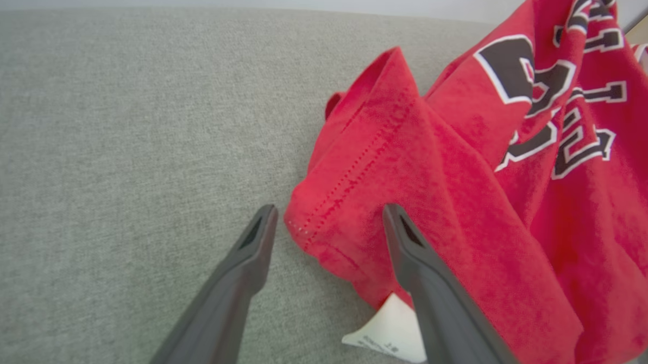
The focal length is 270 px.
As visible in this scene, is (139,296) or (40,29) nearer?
(139,296)

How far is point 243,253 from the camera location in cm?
7.9

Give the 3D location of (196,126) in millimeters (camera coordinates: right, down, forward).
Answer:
(-72, -32, 149)

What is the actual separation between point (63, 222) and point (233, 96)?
10.6 centimetres

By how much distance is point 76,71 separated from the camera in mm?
158

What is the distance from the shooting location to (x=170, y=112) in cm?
15.2

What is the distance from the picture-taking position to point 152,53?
0.583 feet

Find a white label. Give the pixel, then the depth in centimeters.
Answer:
[387, 328], 9.9 centimeters

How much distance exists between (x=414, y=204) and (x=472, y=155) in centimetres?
3.4

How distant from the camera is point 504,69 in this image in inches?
5.08

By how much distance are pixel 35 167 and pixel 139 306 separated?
8.9 centimetres

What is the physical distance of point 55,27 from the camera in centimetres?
18.0

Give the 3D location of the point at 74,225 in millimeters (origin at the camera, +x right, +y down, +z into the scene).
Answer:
(-107, 19, 111)

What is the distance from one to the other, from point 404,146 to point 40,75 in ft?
0.714

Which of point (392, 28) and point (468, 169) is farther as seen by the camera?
point (392, 28)

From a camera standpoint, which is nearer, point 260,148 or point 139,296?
point 139,296

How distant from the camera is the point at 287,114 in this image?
0.544ft

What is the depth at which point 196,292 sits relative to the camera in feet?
0.353
